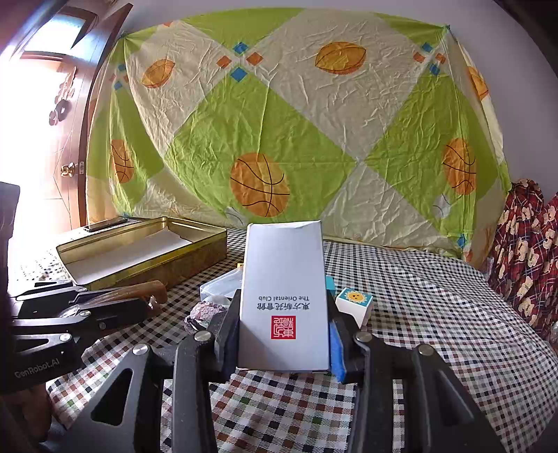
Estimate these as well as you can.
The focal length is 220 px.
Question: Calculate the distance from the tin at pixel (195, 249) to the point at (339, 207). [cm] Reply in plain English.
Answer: The estimated distance from the point at (339, 207) to the tin at pixel (195, 249) is 34.6 cm.

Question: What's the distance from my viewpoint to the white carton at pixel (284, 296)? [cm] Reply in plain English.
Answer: The distance from the camera to the white carton at pixel (284, 296) is 9.6 cm.

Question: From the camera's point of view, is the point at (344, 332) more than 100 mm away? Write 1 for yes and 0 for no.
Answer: 0

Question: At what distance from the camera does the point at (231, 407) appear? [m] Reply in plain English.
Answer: The distance between the lens and the point at (231, 407) is 0.117 m.

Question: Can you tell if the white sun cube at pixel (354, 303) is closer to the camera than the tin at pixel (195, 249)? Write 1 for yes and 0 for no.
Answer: 1

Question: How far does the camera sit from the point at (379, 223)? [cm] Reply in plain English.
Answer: In this image, the depth of the point at (379, 223) is roughly 49.3 cm.

